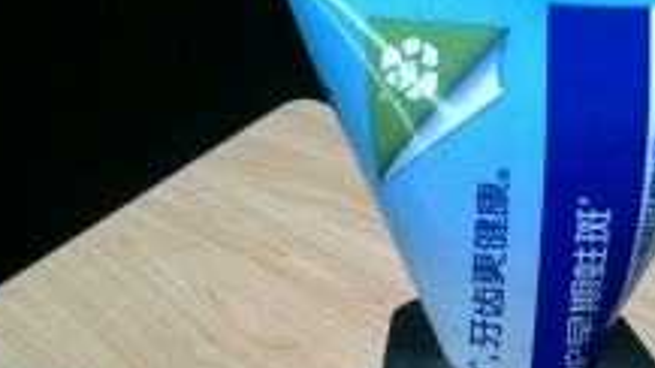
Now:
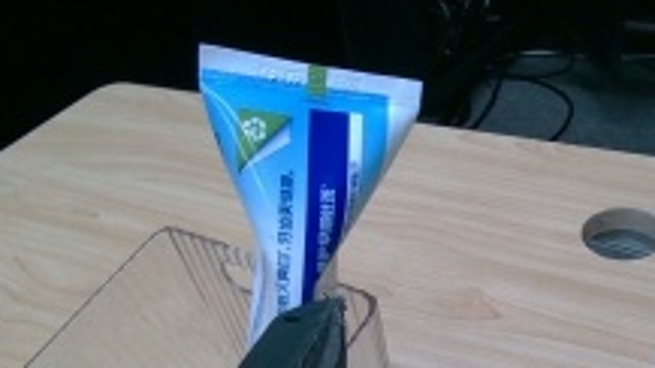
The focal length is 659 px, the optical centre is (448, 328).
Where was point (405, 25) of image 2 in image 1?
hidden
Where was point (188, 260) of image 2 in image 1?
out of view
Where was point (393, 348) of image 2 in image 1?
out of view
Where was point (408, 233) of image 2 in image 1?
hidden
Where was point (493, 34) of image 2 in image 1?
hidden
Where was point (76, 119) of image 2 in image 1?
[267, 136]
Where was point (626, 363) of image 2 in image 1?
out of view
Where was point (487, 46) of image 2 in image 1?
hidden
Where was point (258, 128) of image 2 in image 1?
moved
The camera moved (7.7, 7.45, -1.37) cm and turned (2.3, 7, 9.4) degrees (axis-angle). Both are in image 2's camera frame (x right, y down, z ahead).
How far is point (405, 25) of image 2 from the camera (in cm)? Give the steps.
Match in image 1: hidden, so can't triangulate
Depth ≈ 134.0 cm
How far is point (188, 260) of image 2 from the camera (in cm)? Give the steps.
Match in image 1: out of view, so can't triangulate
Depth ≈ 26.5 cm
